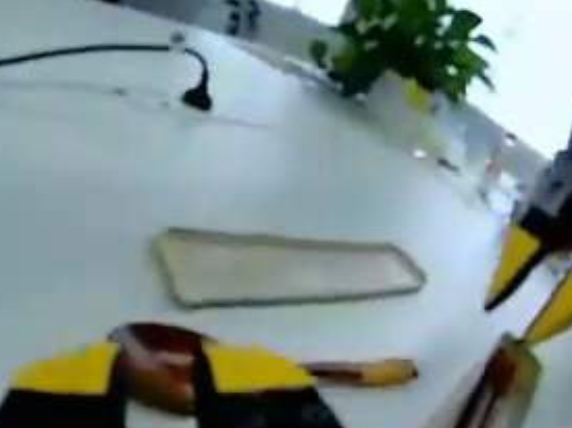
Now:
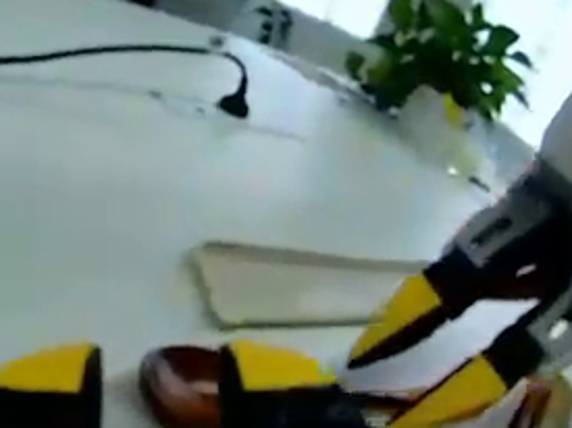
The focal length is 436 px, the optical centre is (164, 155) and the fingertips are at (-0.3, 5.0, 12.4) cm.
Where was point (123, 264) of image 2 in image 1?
[93, 254]
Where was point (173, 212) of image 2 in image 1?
[138, 203]
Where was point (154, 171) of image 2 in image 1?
[121, 165]
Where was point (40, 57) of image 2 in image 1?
[9, 60]
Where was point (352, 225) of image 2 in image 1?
[317, 209]
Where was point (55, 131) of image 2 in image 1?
[26, 133]
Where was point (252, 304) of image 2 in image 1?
[216, 285]
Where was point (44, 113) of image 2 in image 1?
[14, 115]
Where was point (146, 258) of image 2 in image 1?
[112, 248]
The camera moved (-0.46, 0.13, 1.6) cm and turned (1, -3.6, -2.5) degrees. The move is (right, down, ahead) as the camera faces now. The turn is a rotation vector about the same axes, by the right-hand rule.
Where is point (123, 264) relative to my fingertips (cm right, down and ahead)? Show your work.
Same point in image 1: (93, 254)
Lens distortion: small
Corrected for the turn = (93, 254) rotated by (-1, 3.6, 2.5) degrees = (116, 259)
Disparity in x = 116 - 123 = -7 px, too small to triangulate
Depth ~ 19.2 cm
Right of the camera ~ -1.8 cm
Down from the camera ~ 5.0 cm
Offset = (right, down, depth) - fingertips = (-1.8, 5.0, 19.2) - (-0.3, 5.0, 12.4) = (-1.5, 0.0, 6.8) cm
Between the fingers? no
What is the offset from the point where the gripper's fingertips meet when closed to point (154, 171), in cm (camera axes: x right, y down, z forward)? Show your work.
Same point in image 1: (121, 165)
Lens distortion: small
Corrected for the turn = (121, 165) rotated by (-1, 3.6, 2.5) degrees = (148, 171)
Disparity in x = 148 - 154 = -6 px, too small to triangulate
Depth ~ 28.3 cm
Right of the camera = (x - centre x) * depth / focal length = (154 - 164) * 28.3 / 436 = -0.6 cm
Down from the camera = (y - centre y) * depth / focal length = (171 - 155) * 28.3 / 436 = 1.0 cm
Offset = (right, down, depth) - fingertips = (-0.6, 1.0, 28.3) - (-0.3, 5.0, 12.4) = (-0.3, -4.0, 15.9) cm
Between the fingers? no
